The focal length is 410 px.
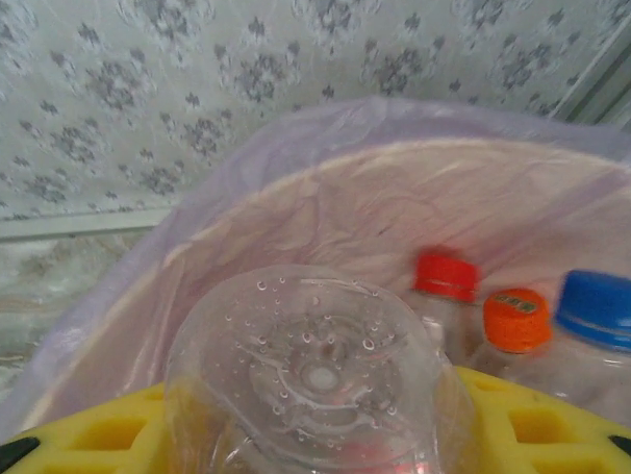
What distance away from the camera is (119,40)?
0.287m

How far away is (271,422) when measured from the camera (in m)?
0.070

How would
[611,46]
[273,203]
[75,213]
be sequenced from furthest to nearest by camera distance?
[75,213], [611,46], [273,203]

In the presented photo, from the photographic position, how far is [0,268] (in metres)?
0.418

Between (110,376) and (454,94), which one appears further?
(454,94)

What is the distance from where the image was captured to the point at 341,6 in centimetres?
28.6

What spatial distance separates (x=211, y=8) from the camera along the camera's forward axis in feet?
0.903

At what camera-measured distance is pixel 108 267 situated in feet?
1.392

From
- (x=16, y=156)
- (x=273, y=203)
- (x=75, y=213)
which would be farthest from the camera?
(x=75, y=213)

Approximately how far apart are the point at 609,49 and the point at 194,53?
0.346 m

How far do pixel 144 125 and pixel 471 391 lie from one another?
0.362 m

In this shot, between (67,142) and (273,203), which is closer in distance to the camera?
(273,203)

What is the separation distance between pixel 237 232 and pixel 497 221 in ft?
0.359

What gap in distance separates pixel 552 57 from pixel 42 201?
52.4 cm

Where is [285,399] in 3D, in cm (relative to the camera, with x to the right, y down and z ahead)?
(-0.6, 3.0, 7.5)

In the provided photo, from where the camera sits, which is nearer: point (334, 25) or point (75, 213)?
point (334, 25)

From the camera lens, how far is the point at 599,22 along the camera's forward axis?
1.057ft

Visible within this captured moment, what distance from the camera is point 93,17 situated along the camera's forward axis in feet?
0.887

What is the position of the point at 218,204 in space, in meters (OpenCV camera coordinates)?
(-0.029, -0.010, 0.123)

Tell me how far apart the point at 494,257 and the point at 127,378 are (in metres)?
0.158

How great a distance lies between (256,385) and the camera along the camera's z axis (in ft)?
0.253

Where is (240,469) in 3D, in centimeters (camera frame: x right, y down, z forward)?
(-1.1, 3.4, 5.8)

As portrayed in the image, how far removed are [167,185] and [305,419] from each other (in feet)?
1.362
